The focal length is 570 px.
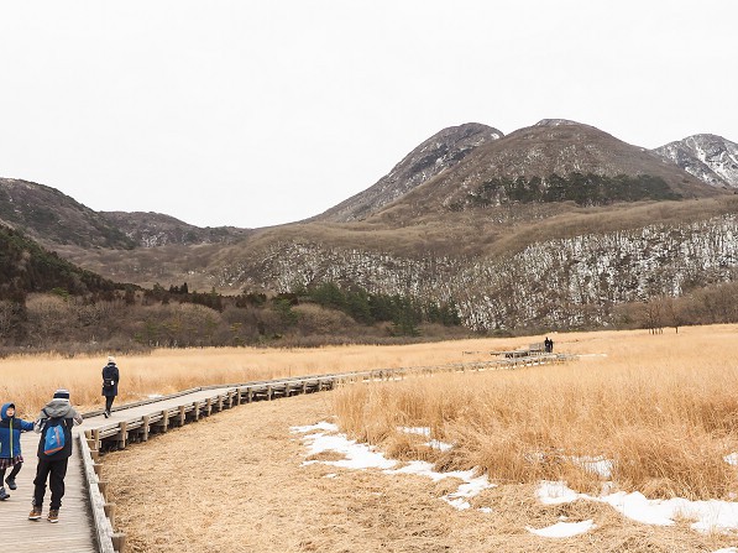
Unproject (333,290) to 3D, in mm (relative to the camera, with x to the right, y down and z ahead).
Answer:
(-4736, 1805, 77550)

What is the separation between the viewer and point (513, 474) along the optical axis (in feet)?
29.7

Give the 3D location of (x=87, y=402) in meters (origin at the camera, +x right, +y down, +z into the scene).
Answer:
(-10.53, 4.70, 22.35)

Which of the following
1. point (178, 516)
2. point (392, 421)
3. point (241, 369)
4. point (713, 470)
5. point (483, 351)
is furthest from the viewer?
point (483, 351)

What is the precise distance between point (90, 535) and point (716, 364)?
15239 millimetres

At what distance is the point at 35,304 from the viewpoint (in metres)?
55.4

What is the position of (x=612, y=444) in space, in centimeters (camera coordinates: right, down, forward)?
(374, 257, 862)

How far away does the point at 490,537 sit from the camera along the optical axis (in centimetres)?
719

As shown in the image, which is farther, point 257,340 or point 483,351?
point 257,340

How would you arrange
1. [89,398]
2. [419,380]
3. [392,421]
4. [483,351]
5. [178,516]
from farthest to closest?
[483,351] → [89,398] → [419,380] → [392,421] → [178,516]

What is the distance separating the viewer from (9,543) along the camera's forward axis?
23.8 ft

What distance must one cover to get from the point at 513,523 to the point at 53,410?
6401mm

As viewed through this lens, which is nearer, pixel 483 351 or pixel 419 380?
pixel 419 380

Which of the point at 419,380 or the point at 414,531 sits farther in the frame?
the point at 419,380

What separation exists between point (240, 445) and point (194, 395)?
8.66 m

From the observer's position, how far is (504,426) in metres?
11.3

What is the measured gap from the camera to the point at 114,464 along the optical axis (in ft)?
45.9

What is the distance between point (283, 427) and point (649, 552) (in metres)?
12.9

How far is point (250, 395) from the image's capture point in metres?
25.4

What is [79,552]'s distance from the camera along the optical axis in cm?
695

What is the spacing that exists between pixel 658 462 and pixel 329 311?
66206mm

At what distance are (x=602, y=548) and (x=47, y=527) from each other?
22.8ft

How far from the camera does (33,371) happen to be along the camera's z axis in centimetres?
2590
